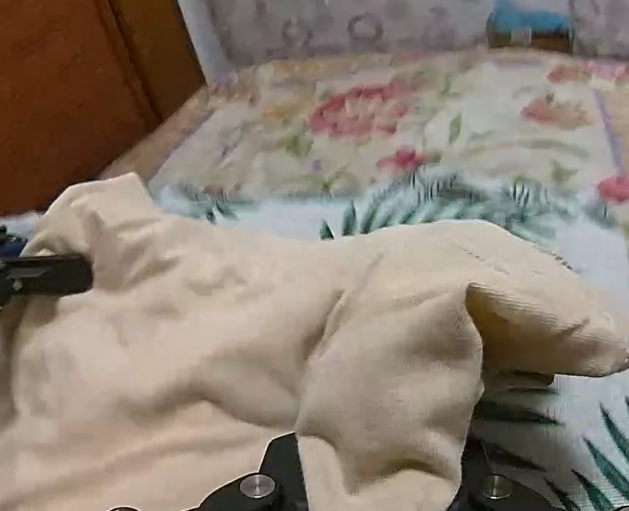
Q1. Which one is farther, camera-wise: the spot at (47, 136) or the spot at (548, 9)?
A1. The spot at (548, 9).

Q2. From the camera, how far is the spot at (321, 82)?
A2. 1239 millimetres.

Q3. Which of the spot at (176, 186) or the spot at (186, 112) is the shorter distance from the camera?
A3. The spot at (176, 186).

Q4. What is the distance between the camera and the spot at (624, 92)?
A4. 832 millimetres.

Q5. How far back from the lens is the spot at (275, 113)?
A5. 1162 millimetres.

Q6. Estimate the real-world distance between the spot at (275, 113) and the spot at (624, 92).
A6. 869 millimetres.

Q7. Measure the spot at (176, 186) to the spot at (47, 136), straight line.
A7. 369 millimetres.

